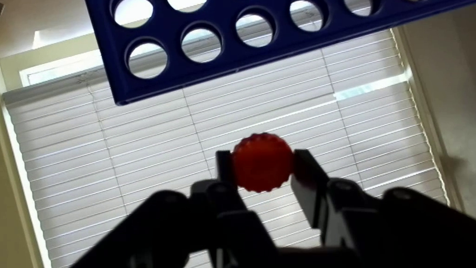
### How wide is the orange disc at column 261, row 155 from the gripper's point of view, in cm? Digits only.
2.7

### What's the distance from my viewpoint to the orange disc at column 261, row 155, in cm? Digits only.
15.2

